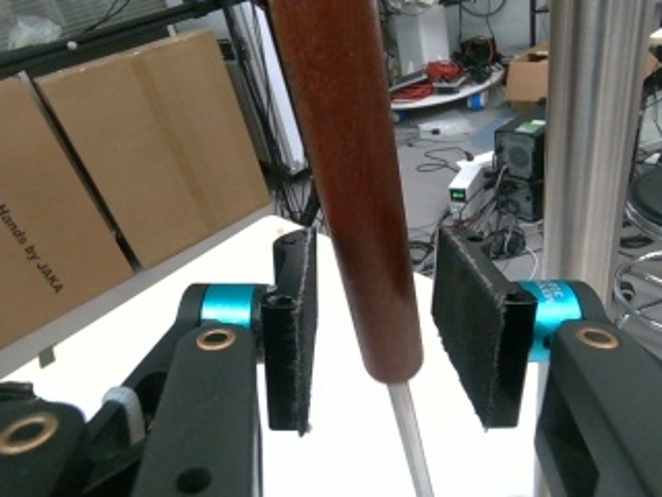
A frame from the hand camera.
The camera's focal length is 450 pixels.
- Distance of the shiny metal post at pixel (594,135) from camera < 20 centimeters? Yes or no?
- yes
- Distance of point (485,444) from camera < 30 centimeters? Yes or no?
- no
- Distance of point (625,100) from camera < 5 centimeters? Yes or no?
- no
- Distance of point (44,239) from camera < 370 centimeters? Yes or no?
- yes
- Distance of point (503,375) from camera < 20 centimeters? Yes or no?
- yes
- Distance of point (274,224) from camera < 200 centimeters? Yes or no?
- yes
